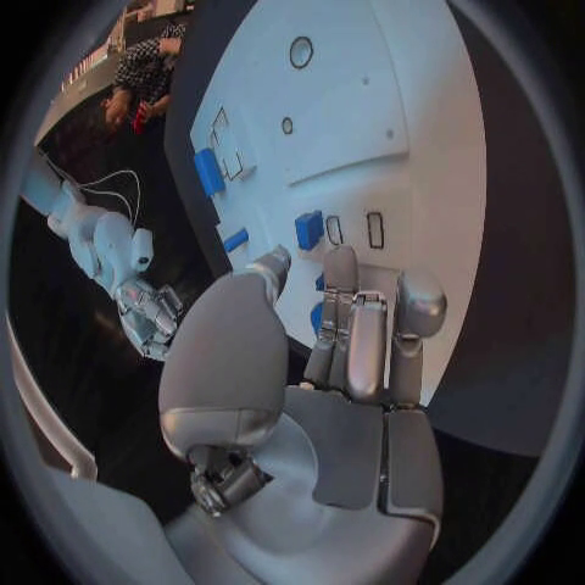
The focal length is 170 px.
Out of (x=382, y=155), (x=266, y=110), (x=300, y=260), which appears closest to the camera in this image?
(x=382, y=155)

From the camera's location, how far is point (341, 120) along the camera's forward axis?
0.291ft

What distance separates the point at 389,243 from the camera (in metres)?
0.112

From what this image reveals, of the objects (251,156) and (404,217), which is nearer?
(404,217)

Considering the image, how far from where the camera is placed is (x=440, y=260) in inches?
3.61

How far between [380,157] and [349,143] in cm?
2.4

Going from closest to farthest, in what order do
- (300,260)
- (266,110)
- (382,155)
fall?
(382,155), (266,110), (300,260)

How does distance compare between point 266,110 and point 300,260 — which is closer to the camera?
point 266,110

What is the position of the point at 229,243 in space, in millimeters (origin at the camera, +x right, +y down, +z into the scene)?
(-92, -55, 218)

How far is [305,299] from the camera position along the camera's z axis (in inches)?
9.16

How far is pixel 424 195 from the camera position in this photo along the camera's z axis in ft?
0.269

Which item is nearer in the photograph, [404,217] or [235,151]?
[404,217]

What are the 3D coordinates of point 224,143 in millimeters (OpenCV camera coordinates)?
(-86, -147, 160)

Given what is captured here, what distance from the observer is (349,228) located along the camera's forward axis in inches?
5.09

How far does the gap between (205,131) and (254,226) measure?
0.541 ft

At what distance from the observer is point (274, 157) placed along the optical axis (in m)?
0.143

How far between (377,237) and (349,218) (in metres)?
0.026

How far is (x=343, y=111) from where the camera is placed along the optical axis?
0.085 m

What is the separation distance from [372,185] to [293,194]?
7.9cm

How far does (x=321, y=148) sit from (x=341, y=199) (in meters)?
0.037

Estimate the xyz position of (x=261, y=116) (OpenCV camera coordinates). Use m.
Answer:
(-0.033, -0.139, 0.125)

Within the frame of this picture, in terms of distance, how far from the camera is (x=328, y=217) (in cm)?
13.8

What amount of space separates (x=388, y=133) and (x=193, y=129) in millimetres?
337
